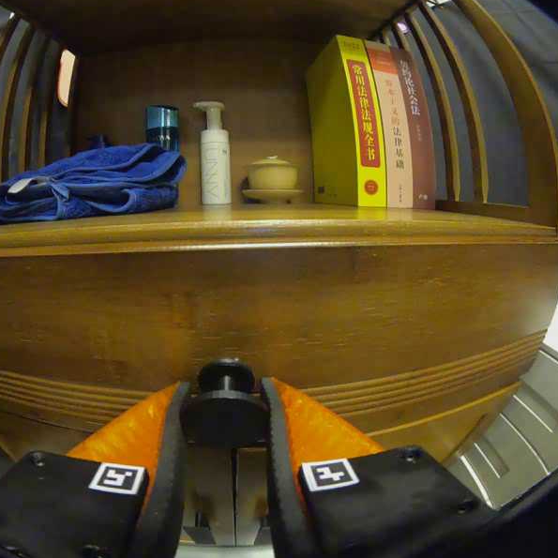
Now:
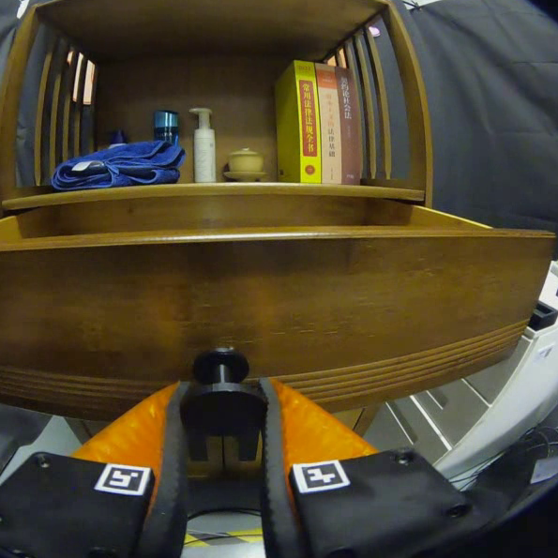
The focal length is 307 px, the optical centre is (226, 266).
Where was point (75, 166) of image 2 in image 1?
[13, 186]
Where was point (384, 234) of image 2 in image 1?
moved
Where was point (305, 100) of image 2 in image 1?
[358, 87]
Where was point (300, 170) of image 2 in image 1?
[357, 187]
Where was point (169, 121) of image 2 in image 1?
[166, 120]
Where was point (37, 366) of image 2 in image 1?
moved
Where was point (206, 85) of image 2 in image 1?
[218, 76]
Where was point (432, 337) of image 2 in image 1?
moved
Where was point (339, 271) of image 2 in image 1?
moved
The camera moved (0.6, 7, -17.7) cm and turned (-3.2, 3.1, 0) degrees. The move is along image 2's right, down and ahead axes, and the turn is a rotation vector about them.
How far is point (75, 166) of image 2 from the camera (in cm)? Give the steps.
Same point in image 1: (13, 186)
Lens distortion: too large to triangulate
Estimated depth ≈ 39.6 cm
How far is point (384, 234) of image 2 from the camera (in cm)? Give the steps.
Same point in image 1: it moved, so can't triangulate
Estimated depth ≈ 13.0 cm
